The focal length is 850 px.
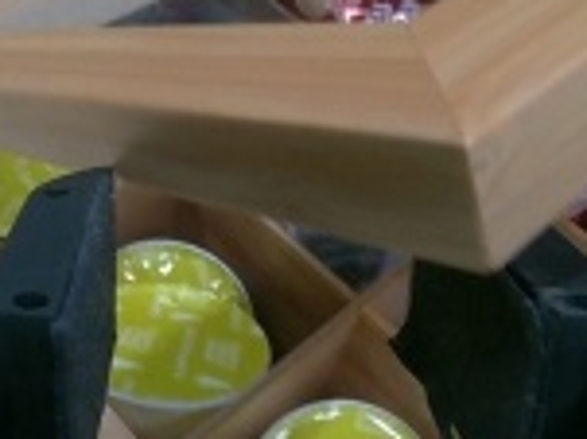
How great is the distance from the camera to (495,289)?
0.086m

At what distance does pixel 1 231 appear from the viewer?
0.236 metres

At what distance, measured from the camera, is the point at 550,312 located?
77 mm

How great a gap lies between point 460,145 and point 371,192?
0.041 ft

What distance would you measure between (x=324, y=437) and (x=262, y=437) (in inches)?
0.62

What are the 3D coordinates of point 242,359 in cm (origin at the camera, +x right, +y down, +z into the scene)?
(-1.3, 3.5, 21.1)

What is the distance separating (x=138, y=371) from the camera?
0.650ft

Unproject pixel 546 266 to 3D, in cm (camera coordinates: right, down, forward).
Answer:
(2.4, 0.4, 8.5)

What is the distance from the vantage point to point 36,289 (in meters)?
0.074

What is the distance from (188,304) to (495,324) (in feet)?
0.491

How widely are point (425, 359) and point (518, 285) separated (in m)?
0.023

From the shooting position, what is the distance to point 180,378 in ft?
0.654

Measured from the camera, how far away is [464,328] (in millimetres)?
93

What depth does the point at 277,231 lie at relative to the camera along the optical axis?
9.08 inches

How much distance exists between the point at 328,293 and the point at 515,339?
0.469ft

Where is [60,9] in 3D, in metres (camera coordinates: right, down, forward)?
(-0.073, -0.065, 0.254)

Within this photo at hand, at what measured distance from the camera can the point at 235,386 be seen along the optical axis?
0.201m
